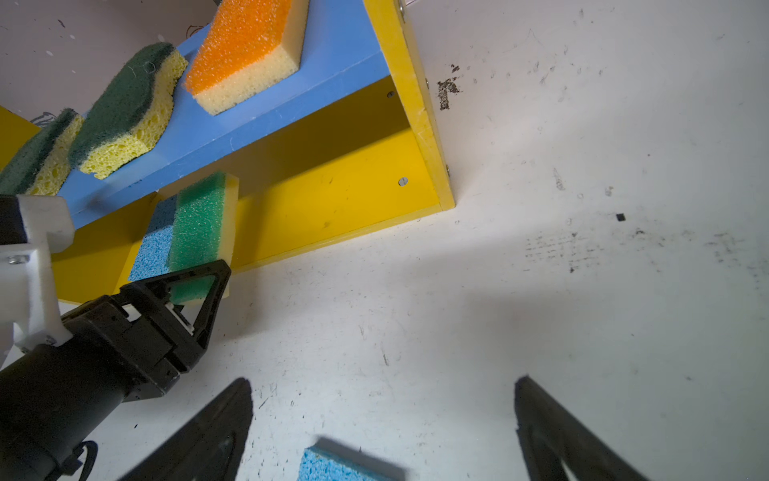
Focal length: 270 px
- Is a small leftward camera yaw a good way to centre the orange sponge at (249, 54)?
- Yes
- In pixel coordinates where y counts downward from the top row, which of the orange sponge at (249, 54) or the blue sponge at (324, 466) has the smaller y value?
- The orange sponge
